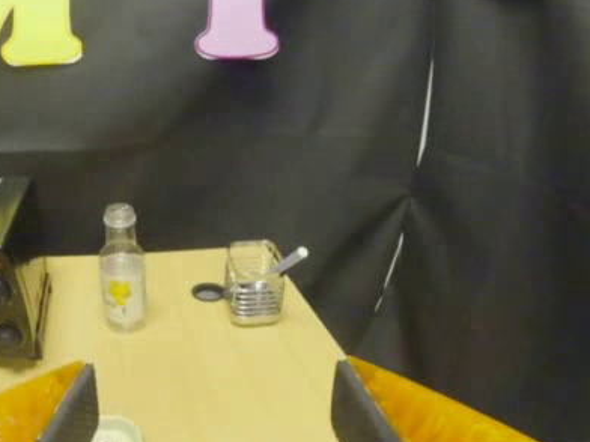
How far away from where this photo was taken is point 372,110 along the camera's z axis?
99.9 centimetres

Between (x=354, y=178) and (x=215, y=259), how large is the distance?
378mm

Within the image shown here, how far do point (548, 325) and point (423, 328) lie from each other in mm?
357

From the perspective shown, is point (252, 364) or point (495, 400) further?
point (495, 400)

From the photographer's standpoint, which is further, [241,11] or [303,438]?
[241,11]

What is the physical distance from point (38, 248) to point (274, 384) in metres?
0.391

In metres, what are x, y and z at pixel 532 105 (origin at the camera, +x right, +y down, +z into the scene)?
(0.444, -0.223, 0.787)

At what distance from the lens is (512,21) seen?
782 millimetres

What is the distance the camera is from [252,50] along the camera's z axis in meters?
0.860

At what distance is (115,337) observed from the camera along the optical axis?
1.976ft

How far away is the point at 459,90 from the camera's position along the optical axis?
944 millimetres

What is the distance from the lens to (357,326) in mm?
1236

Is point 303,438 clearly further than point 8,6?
No

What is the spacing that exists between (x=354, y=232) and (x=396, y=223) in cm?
11.7

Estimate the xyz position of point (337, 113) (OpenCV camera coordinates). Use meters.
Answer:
(0.093, -0.249, 0.976)

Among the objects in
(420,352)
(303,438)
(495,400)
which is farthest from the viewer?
(420,352)

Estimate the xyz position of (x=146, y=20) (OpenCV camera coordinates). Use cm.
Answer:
(-25.6, -41.1, 77.1)

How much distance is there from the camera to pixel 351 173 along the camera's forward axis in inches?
40.86

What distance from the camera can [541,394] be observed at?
2.575ft

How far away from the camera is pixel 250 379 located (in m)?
0.564

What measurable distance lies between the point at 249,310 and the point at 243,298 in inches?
0.84

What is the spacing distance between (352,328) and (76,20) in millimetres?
1033

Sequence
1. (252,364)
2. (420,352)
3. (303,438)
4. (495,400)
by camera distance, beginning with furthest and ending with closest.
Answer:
(420,352) > (495,400) > (252,364) > (303,438)
